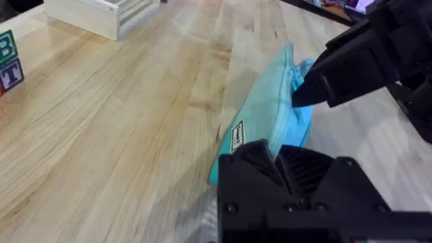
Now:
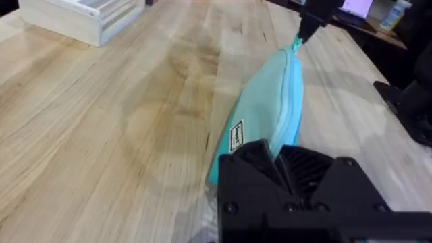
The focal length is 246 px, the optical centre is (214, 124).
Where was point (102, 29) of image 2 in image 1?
[120, 24]
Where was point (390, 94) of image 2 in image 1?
[400, 94]
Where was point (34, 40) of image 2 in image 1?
[57, 33]
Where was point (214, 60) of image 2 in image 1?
[225, 56]
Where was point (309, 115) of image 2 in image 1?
[318, 111]
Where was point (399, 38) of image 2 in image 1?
hidden
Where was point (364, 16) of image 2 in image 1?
hidden
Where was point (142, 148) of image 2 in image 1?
[157, 136]
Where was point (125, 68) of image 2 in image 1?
[141, 61]
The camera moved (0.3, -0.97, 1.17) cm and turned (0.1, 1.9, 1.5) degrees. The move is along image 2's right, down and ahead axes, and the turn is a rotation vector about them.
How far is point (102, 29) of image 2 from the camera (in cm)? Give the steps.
Same point in image 1: (120, 24)
Lens distortion: small
Corrected for the turn = (120, 24) rotated by (-0.1, -1.9, -1.5) degrees = (108, 26)
Disparity in x = 108 - 102 = 6 px, too small to triangulate
Depth ≈ 35.8 cm
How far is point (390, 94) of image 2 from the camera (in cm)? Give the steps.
Same point in image 1: (400, 94)
Lens distortion: small
Corrected for the turn = (400, 94) rotated by (-0.1, -1.9, -1.5) degrees = (387, 91)
Disparity in x = 387 - 390 = -3 px, too small to triangulate
Depth ≈ 55.7 cm
